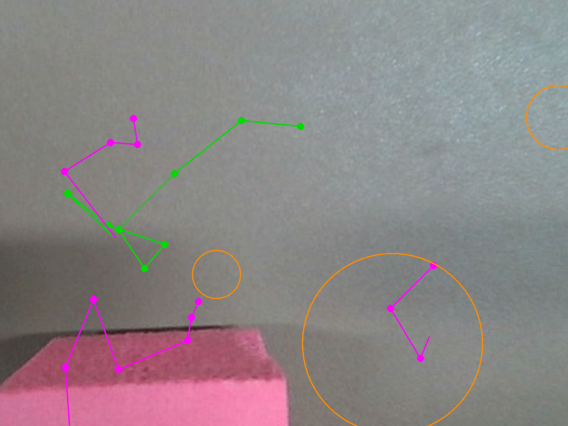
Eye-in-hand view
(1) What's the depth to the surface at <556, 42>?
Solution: about 8.1 in
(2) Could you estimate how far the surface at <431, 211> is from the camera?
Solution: about 8.0 in
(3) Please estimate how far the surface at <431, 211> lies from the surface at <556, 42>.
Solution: about 2.5 in
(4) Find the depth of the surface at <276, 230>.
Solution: about 7.8 in
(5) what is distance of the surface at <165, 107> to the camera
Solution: about 7.6 in
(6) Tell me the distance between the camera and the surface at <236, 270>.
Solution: about 7.8 in
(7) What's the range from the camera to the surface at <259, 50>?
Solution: about 7.7 in
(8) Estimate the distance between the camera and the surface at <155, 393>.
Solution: about 4.5 in
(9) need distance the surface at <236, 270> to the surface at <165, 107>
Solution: about 2.2 in
